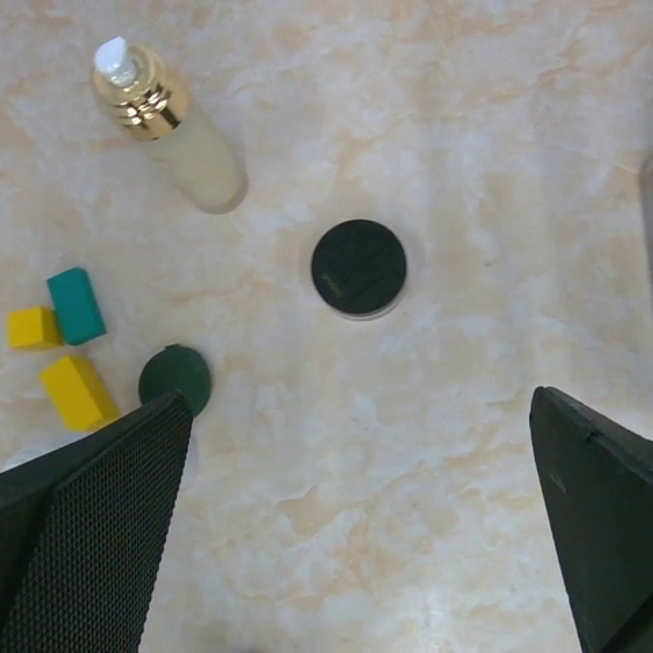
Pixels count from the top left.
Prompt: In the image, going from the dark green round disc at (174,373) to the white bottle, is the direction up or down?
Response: up

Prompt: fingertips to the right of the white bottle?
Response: yes

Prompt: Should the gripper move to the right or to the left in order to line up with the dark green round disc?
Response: left

